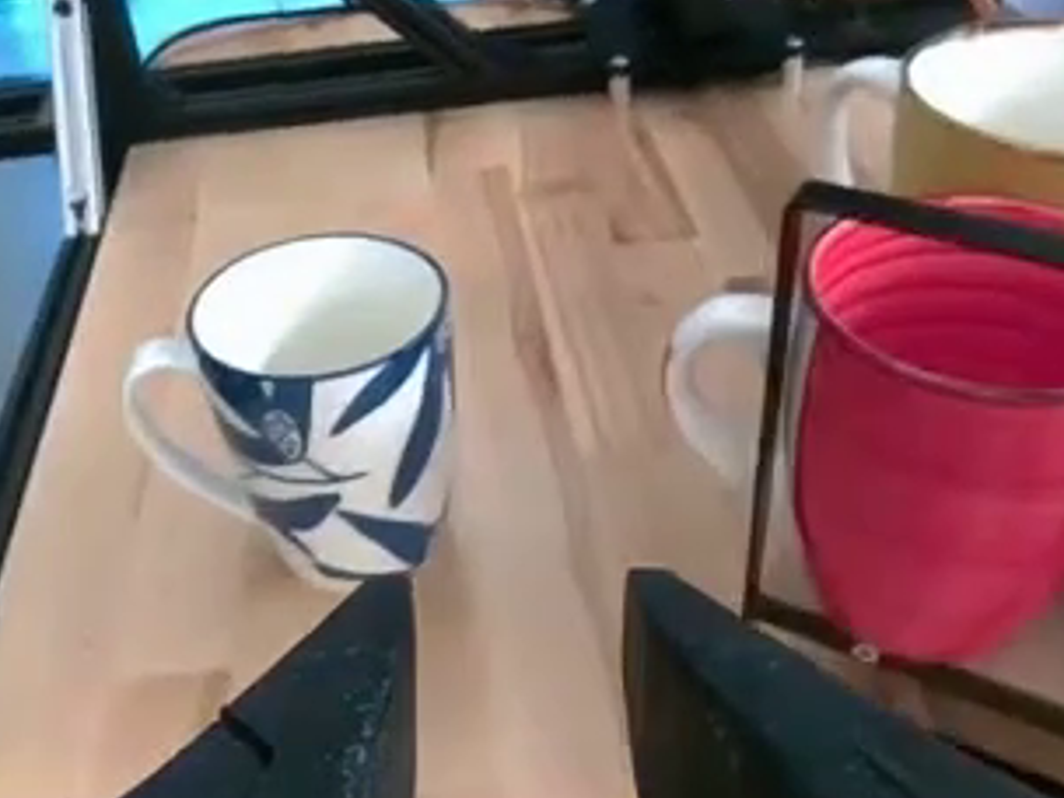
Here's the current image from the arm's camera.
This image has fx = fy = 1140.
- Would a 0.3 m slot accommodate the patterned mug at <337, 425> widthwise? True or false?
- true
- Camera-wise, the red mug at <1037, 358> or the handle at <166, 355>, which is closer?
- the red mug
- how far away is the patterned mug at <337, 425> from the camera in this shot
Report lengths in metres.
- 0.345 m
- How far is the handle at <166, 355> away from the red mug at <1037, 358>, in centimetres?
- 24.5 cm
